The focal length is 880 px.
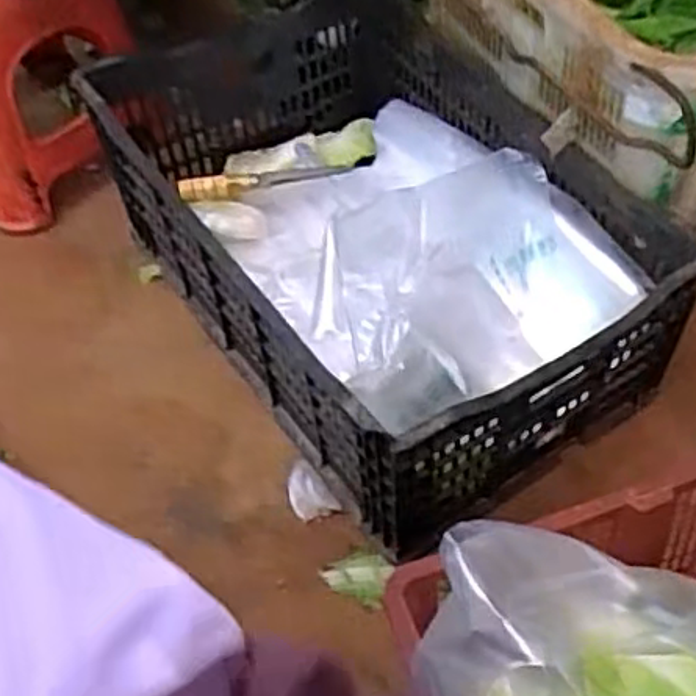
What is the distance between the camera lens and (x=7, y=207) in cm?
120.4

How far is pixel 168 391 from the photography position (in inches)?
41.68

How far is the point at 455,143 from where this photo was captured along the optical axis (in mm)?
1109

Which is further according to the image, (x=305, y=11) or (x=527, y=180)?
(x=305, y=11)

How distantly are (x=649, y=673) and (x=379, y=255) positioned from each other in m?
0.507

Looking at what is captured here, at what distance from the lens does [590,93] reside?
0.882 m

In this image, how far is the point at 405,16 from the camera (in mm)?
1123

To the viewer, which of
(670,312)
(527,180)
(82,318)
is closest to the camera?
(670,312)

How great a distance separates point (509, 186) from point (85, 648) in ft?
2.540

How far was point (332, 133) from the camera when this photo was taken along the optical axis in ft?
4.055

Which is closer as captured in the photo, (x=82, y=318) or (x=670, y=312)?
(x=670, y=312)

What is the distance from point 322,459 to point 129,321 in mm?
325

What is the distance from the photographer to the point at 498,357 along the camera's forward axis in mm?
930

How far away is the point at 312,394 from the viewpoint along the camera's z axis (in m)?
0.852

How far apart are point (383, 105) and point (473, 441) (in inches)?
22.27

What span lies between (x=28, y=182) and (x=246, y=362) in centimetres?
35.9

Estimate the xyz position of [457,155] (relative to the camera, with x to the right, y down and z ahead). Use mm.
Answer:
(138, -231, 1095)

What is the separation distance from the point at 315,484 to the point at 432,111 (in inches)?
19.71

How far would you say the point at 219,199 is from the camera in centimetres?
111.0

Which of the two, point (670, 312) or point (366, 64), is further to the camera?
point (366, 64)

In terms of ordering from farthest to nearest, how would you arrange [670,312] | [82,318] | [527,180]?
[82,318]
[527,180]
[670,312]

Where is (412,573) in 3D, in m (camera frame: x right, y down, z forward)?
(0.048, 0.168, 0.637)

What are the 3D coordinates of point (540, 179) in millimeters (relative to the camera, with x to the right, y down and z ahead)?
(209, -179, 948)
